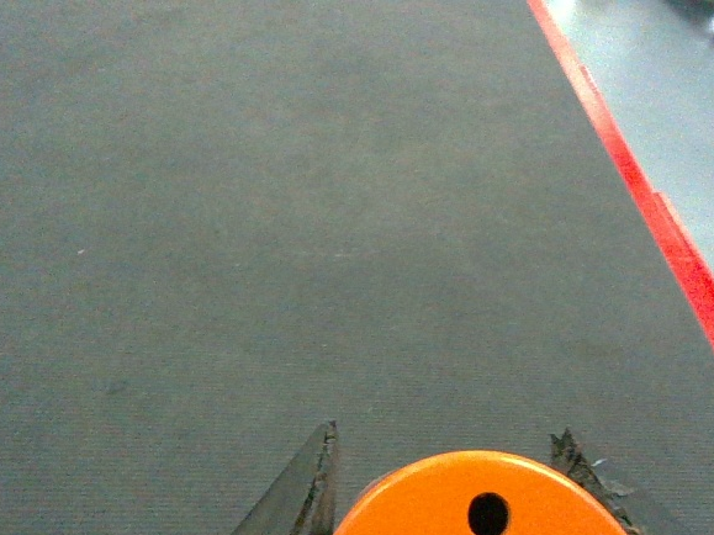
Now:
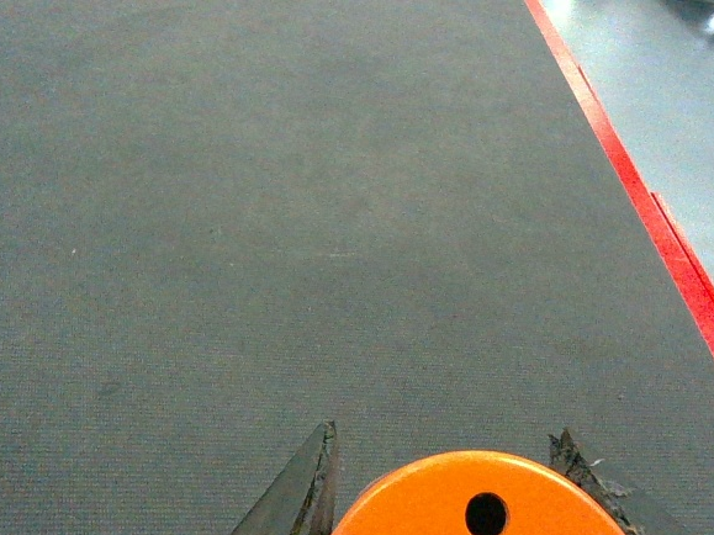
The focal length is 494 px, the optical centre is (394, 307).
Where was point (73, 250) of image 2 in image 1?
[80, 251]
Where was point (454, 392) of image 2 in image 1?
[459, 391]
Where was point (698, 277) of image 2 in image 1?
[702, 277]
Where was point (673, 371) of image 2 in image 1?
[678, 371]
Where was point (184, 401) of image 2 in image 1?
[191, 400]
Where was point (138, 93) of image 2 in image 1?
[144, 94]
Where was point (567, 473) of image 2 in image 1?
on the gripper
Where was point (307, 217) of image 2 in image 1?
[312, 217]
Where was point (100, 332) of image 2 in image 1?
[107, 331]
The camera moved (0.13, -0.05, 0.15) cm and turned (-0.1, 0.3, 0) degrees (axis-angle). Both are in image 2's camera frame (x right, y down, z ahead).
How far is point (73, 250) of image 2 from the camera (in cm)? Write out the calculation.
Match in image 1: (80, 251)
Lens distortion: small
Corrected for the turn = (80, 251) rotated by (0.1, -0.3, 0) degrees = (76, 250)
Shift in x = 76 - 73 = 3 px, too small to triangulate
Depth ~ 32.9 cm
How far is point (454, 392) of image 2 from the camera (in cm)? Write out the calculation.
Match in image 1: (459, 391)
Lens distortion: small
Corrected for the turn = (459, 391) rotated by (0.1, -0.3, 0) degrees = (456, 390)
Shift in x = 456 - 454 = 2 px, too small to triangulate
Depth ~ 29.7 cm
